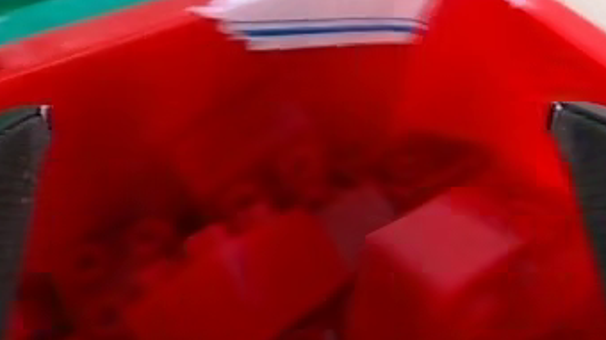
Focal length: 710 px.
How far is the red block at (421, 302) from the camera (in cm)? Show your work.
Real span ≈ 3.0 cm
Edge pixels: (355, 287), (496, 320)
Span in the image = √((496 - 355)² + (320 - 287)²) = 145 px
Distance = focal length × real span / span in the image = 710 × 3.0 / 145 = 14.7 cm
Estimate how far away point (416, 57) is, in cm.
20.4
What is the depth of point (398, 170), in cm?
19.7
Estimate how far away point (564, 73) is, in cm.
16.6
